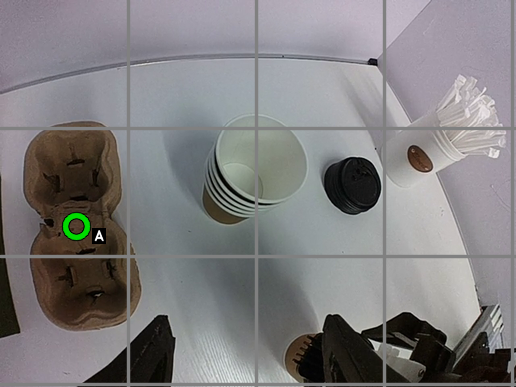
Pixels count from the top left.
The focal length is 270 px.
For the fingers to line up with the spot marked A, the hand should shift 16.2 centimetres to the left.
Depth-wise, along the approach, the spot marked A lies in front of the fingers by 12.2 centimetres.
